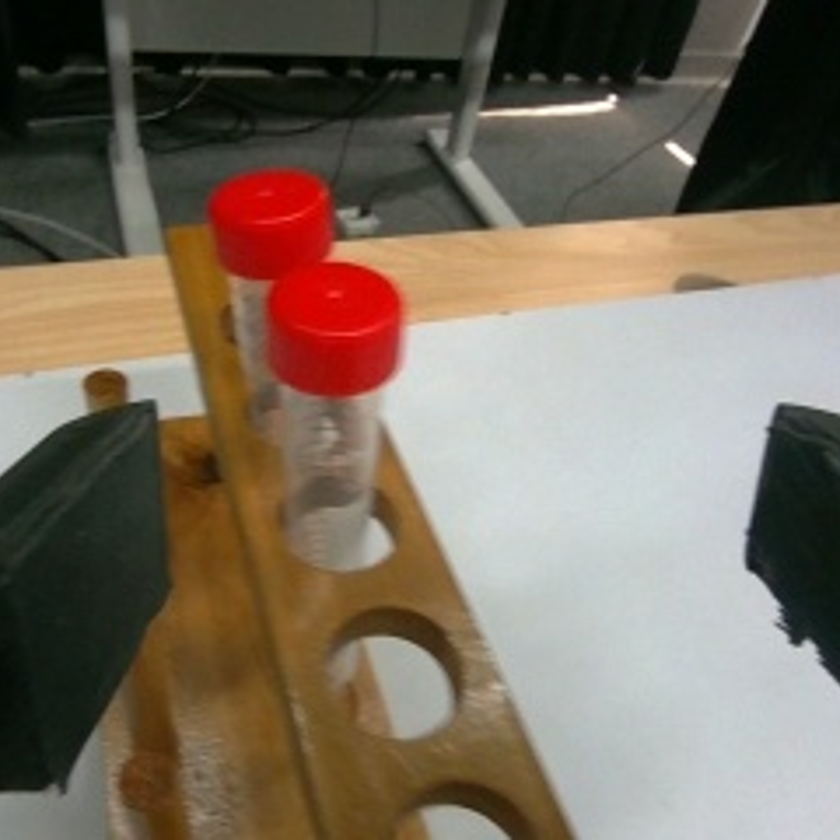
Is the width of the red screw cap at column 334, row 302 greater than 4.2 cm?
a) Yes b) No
b
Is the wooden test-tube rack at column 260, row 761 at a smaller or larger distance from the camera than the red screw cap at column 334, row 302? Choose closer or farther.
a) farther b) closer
a
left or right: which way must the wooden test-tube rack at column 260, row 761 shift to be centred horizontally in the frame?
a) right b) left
a
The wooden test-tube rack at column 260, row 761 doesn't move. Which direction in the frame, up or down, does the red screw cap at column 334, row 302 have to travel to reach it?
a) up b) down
b
